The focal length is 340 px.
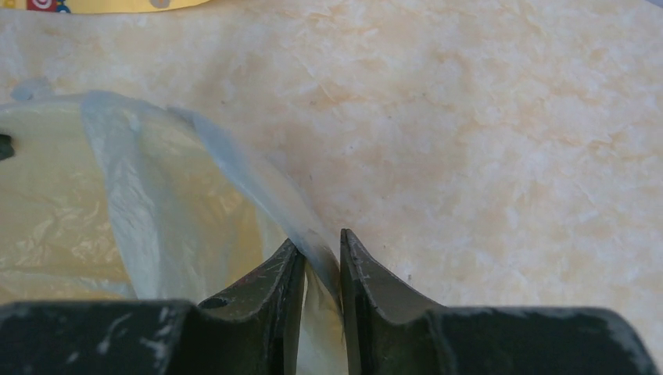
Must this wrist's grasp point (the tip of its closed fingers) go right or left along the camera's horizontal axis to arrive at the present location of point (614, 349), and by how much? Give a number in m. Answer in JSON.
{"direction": "right", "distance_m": 0.030}

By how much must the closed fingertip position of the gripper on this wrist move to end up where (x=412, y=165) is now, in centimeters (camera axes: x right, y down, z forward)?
(9.5, -4.8, 23.2)

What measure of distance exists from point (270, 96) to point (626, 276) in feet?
1.492

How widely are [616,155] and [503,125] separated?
0.448 ft

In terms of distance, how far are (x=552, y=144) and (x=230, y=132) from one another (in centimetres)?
36.7

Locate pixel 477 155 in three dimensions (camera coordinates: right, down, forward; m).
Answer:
(0.165, -0.039, 0.382)

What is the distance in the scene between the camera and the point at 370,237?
38.0 cm

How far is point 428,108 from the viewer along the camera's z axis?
0.382m

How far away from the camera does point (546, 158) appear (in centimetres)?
38.3

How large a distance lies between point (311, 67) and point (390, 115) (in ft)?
0.342

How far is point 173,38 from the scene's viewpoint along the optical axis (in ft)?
1.246

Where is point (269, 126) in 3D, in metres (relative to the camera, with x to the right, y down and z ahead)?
(-0.070, -0.072, 0.380)

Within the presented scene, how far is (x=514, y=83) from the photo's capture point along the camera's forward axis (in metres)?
0.384

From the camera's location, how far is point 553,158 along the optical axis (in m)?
0.383

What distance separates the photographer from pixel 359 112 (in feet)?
1.251

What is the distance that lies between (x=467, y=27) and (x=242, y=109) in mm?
272

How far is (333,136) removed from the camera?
38.1cm

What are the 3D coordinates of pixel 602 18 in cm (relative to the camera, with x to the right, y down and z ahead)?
(31.2, -19.8, 38.6)

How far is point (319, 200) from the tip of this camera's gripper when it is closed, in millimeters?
231

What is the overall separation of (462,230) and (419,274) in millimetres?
70

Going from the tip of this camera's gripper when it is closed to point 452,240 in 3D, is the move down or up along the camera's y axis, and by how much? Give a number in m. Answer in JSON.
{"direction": "down", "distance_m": 0.037}

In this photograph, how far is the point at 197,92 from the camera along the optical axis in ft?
1.245
